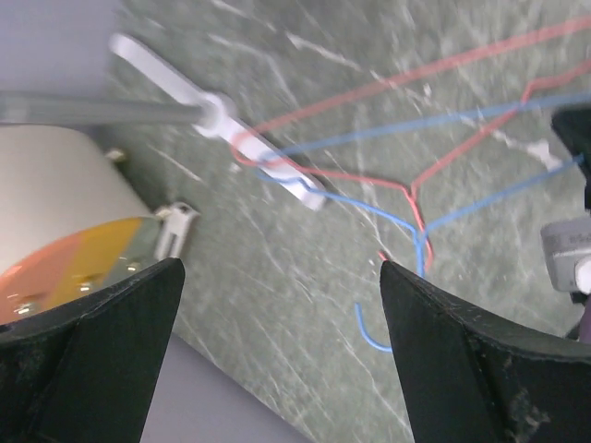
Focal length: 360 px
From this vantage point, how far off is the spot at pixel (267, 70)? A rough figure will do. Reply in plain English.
The depth is 18 inches.
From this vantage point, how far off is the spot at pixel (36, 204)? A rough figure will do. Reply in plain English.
The depth is 15 inches.
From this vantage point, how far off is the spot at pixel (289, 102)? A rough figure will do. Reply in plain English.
The depth is 17 inches.
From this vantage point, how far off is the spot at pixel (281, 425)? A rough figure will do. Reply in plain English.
The depth is 23 inches.
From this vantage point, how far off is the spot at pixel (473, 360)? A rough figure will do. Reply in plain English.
The depth is 3 inches.
